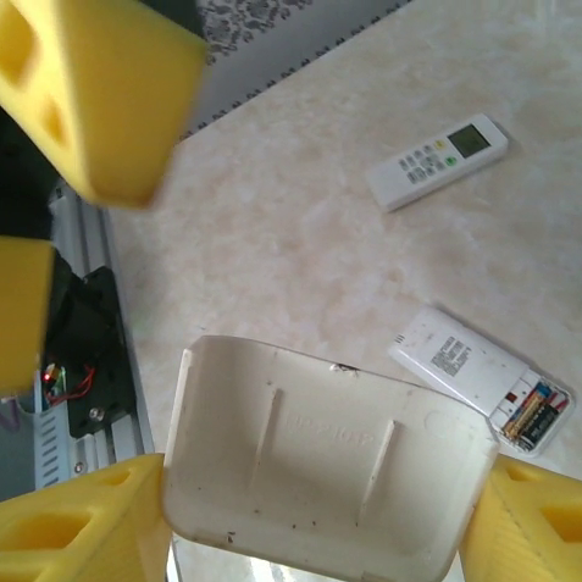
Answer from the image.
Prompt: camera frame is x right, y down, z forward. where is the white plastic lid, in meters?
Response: (0.005, 0.031, 0.085)

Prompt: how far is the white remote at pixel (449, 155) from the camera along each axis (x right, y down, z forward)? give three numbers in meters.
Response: (0.132, -0.135, 0.453)

